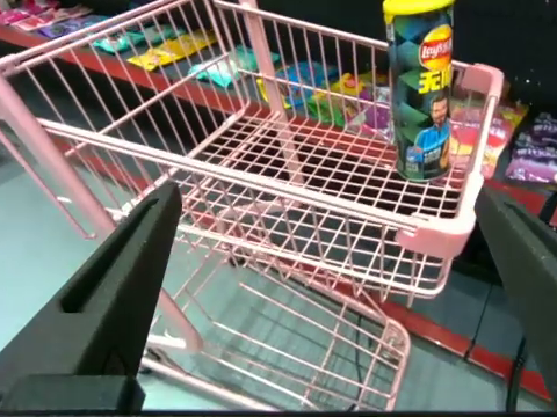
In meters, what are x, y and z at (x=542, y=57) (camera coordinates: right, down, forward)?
(0.519, -0.298, 0.702)

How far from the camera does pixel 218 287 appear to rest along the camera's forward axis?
1081mm

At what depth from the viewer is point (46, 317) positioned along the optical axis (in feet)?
0.255

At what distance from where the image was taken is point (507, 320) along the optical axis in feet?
2.766

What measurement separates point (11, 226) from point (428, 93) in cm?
142.0

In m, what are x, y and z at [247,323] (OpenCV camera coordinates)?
(-0.080, 0.309, 1.000)

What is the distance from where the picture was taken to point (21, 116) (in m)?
0.354

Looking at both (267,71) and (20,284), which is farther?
(20,284)

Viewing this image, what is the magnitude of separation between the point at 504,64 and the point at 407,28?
1.738 feet

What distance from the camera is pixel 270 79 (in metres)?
0.639

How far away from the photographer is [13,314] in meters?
1.087

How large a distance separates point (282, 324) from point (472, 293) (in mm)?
492

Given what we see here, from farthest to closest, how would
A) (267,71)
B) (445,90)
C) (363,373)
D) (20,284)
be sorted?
1. (20,284)
2. (363,373)
3. (267,71)
4. (445,90)

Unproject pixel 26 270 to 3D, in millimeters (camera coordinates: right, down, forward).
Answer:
(-767, 191, 1182)

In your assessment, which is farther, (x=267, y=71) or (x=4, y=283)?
(x=4, y=283)

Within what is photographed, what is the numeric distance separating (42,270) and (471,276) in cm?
124.1

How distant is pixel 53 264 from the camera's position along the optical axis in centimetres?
119.1

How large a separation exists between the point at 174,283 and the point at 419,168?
84.2 centimetres

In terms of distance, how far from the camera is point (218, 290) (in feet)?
3.537

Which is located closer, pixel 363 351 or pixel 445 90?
pixel 445 90

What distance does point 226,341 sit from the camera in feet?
3.180

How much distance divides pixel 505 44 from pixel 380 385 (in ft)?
2.563

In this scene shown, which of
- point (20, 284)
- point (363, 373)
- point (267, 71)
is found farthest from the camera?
point (20, 284)
